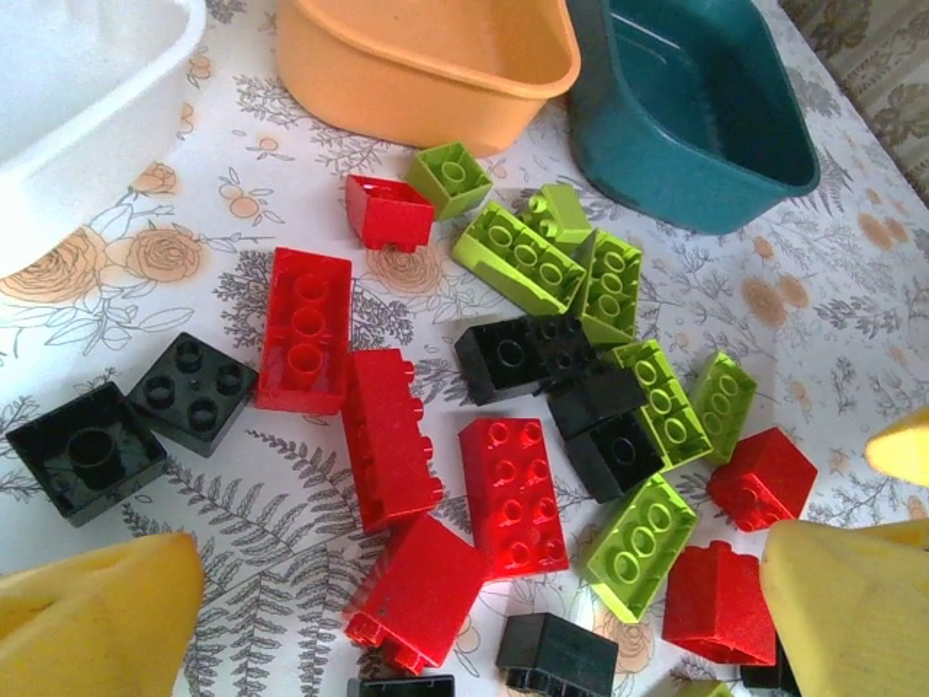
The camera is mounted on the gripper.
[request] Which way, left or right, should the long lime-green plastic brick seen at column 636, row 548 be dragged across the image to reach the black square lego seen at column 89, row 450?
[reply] left
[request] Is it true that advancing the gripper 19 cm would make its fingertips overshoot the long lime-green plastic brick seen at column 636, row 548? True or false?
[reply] true
